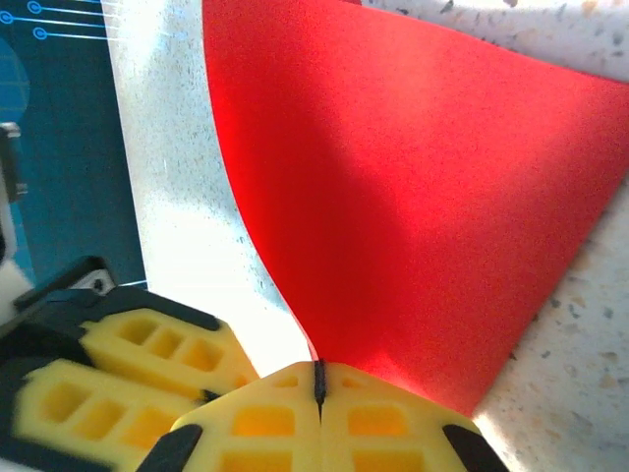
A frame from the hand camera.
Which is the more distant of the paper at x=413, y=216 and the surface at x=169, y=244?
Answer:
The surface at x=169, y=244
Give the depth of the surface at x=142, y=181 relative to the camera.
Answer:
515 mm
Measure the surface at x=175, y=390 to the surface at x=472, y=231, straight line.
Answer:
84 mm
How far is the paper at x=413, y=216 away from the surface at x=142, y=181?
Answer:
504 mm
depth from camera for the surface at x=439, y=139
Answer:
78 mm
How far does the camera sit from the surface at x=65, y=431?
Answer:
85 mm
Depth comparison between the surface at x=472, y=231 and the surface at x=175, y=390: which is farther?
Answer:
The surface at x=175, y=390
